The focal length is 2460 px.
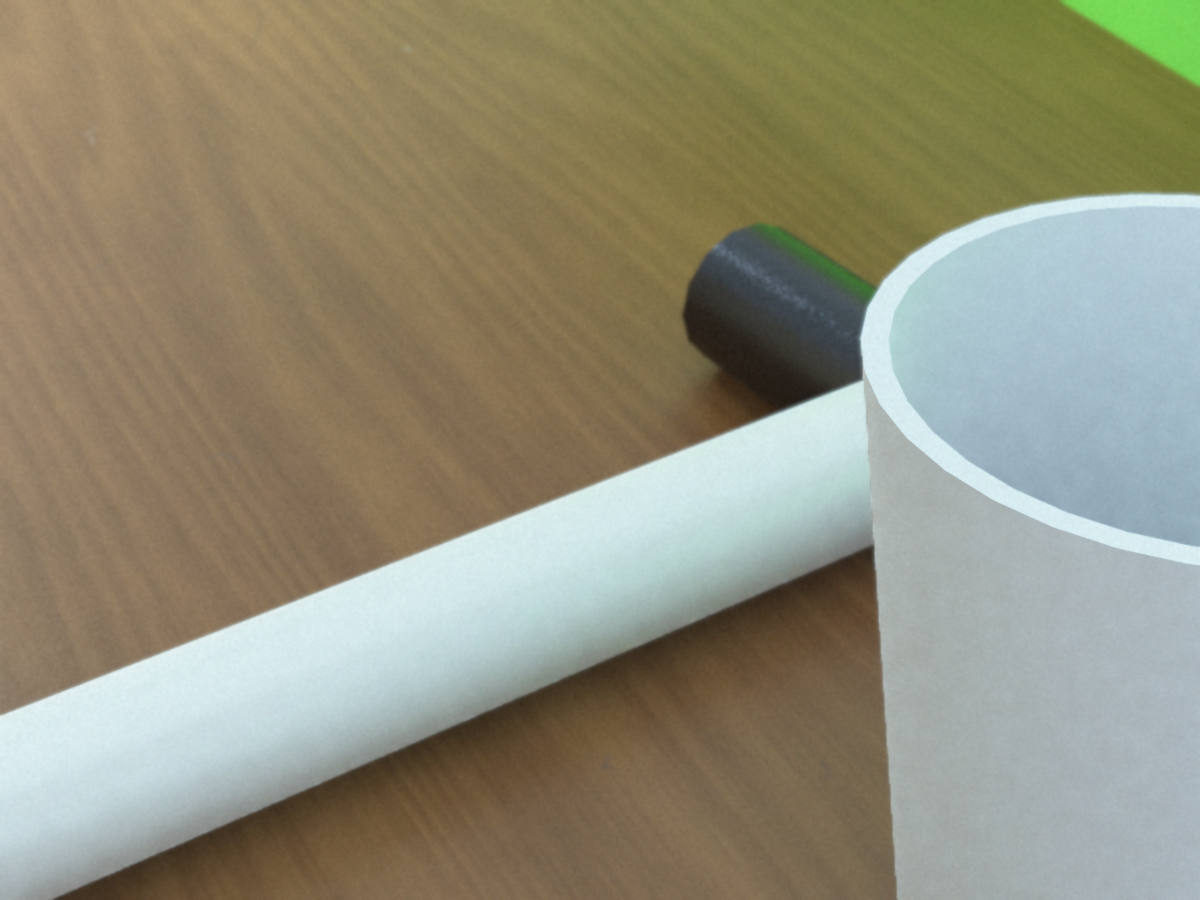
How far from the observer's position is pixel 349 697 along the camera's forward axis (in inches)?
13.21

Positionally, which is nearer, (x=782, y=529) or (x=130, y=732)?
(x=130, y=732)

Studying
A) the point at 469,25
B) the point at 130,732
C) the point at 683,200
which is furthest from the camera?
the point at 469,25

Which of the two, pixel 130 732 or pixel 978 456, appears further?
pixel 130 732

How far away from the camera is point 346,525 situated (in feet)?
1.321

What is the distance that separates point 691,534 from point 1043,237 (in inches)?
3.58

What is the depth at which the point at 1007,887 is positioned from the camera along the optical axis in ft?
0.893

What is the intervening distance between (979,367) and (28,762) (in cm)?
13.1

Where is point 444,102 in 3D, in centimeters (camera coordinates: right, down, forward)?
(-3.4, -7.6, 53.7)

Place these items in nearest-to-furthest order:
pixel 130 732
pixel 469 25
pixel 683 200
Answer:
pixel 130 732 < pixel 683 200 < pixel 469 25

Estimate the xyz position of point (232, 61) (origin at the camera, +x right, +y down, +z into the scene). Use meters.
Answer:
(-0.083, -0.087, 0.554)

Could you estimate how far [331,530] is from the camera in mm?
402

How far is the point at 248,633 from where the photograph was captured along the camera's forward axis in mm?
337

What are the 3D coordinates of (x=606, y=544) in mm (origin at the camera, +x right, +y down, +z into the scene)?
(1, 14, 358)

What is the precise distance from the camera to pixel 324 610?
1.120 ft

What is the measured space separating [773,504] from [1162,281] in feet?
0.296

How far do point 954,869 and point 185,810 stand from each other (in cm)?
10.6

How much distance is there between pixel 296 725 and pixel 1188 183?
0.256 metres

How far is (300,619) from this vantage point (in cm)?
34.0

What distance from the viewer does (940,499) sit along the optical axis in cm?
24.8

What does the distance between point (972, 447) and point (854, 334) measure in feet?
0.362

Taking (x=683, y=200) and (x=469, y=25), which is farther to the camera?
(x=469, y=25)

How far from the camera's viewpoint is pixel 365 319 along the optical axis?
458mm
